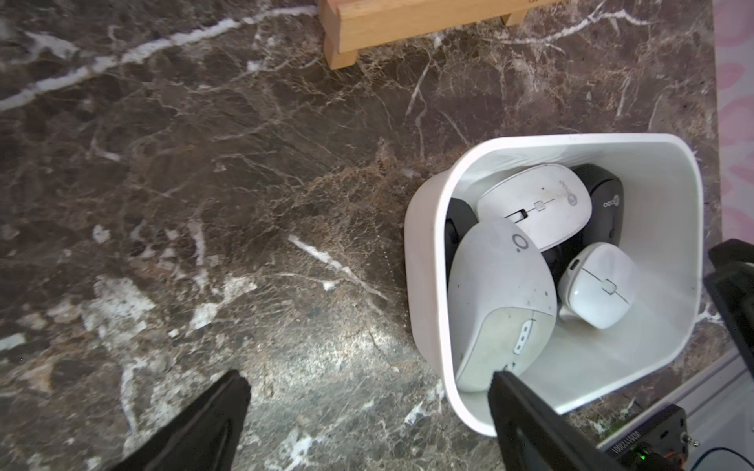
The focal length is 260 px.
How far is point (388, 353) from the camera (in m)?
0.202
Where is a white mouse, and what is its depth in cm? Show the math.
Position in the image: (598, 282)
Edges: (563, 275), (635, 293)
Size in pixels = √((635 - 563)² + (293 - 275)²) = 74 px
True size ≈ 6.0 cm
Depth = focal length · true size / size in pixels = 260 · 6.0 / 74 = 21.1 cm
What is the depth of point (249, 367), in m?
0.172
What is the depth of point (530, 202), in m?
0.188
